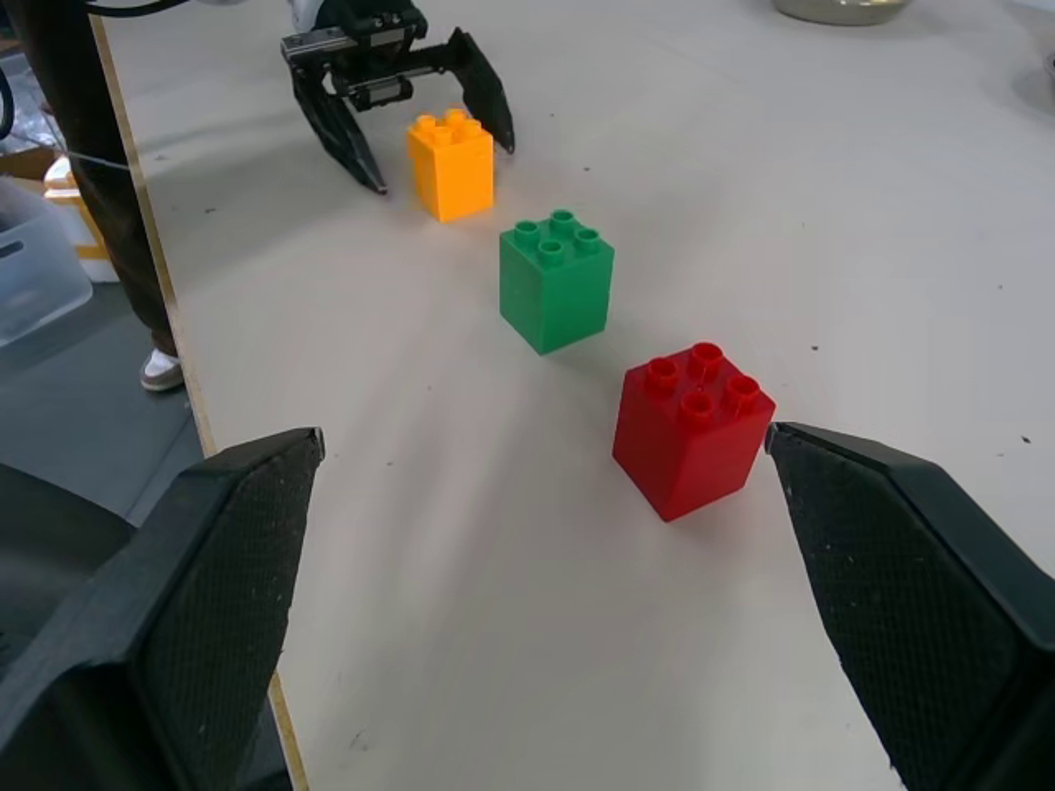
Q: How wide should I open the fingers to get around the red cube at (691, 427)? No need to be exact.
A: 5 centimetres
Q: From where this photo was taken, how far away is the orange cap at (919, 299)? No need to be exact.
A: I don't see the orange cap anywhere in the frame.
